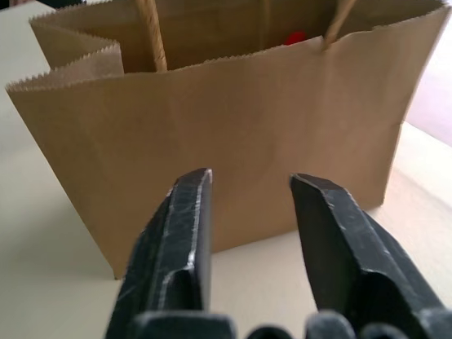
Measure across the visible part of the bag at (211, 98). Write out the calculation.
True span ≈ 19.6 cm
Opposite edges: (40, 147), (438, 35)
Span in pixels = √((438 - 40)² + (147 - 35)²) = 413 px
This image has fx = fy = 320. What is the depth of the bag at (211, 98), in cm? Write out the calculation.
Distance = focal length × true span / span in pixels = 320 × 19.6 / 413 = 15.2 cm
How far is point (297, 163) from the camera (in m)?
0.179
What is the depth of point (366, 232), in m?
0.065
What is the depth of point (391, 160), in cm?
21.1
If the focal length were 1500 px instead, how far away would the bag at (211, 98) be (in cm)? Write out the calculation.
Distance = focal length × true span / span in pixels = 1500 × 19.6 / 413 = 71.2 cm
